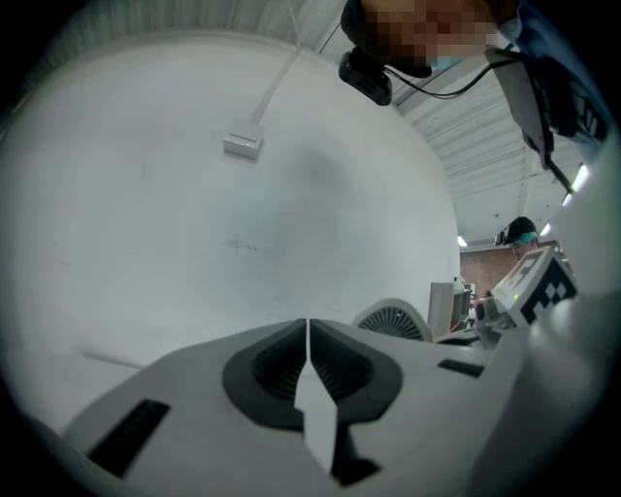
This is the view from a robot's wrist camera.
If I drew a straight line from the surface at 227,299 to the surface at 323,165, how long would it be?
451 mm
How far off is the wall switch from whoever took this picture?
289 mm
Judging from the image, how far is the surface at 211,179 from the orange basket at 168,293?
The camera can't see the orange basket from here.
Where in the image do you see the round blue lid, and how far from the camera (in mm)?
This image doesn't seem to have a round blue lid in it.
